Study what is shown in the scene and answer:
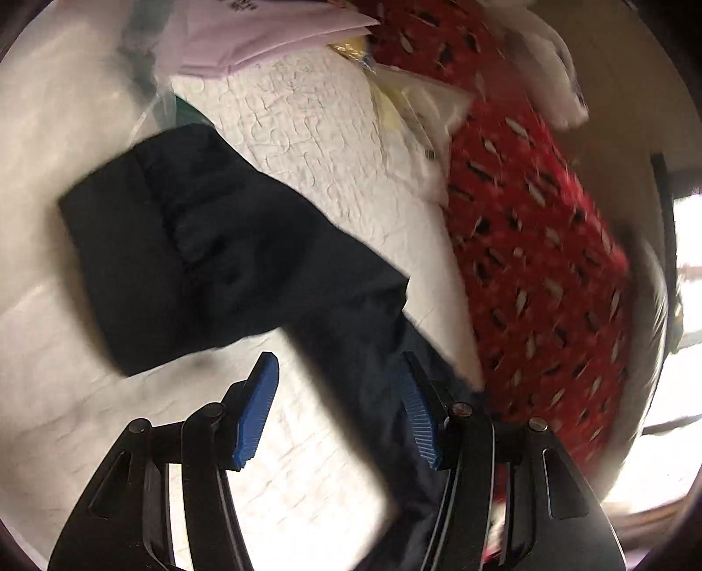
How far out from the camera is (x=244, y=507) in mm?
92

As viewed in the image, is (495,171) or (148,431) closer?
(148,431)

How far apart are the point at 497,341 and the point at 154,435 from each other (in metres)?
0.392

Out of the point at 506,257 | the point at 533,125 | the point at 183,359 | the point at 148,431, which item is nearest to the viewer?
the point at 148,431

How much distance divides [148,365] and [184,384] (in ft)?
0.057

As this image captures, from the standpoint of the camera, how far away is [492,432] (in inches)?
2.48

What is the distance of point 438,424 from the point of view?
72mm

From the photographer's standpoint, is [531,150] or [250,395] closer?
[250,395]

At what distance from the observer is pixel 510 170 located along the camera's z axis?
24.0cm

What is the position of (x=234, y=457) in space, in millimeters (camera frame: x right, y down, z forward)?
(-32, 49, 64)

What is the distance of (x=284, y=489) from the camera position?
0.108 meters

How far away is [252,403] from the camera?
0.297 feet

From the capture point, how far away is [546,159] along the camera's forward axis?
0.208m

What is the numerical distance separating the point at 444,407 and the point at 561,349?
1.108 ft

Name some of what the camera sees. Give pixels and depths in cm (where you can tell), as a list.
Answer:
- bright window (689, 263)
- white quilted bed cover (333, 145)
- red penguin-print blanket (539, 263): 26.1 cm

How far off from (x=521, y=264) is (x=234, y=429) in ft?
1.095

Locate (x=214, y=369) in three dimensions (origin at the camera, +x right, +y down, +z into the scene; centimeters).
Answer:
(-5.5, 3.4, 10.3)

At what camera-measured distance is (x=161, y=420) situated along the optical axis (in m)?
0.082
